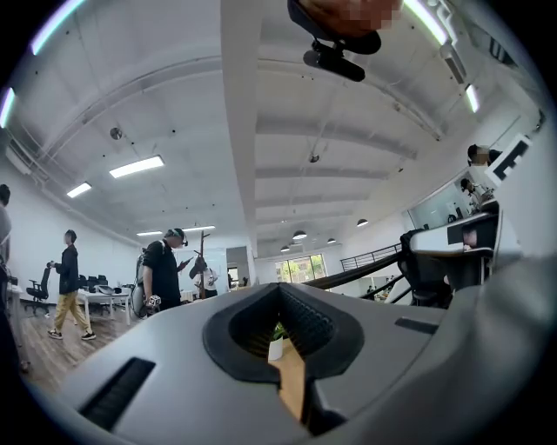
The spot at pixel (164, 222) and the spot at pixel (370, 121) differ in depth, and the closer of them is the spot at pixel (370, 121).
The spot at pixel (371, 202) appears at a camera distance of 5.4 m.
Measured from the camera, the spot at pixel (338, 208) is 5.8 m away.
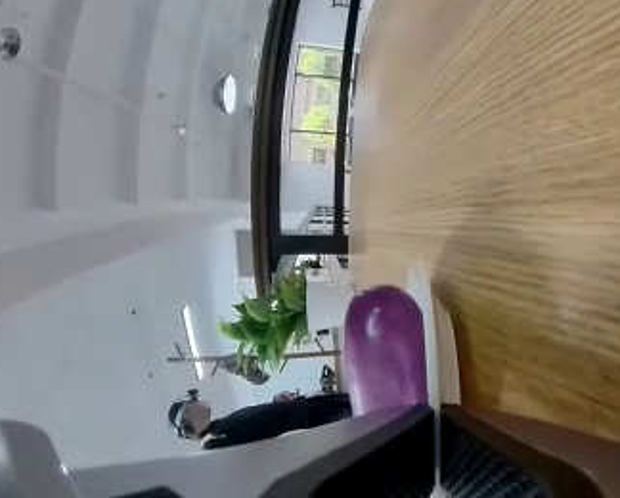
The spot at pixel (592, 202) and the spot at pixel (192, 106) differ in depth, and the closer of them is the spot at pixel (592, 202).
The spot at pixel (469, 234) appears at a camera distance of 0.1 m.
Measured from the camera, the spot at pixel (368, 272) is 0.4 m away.
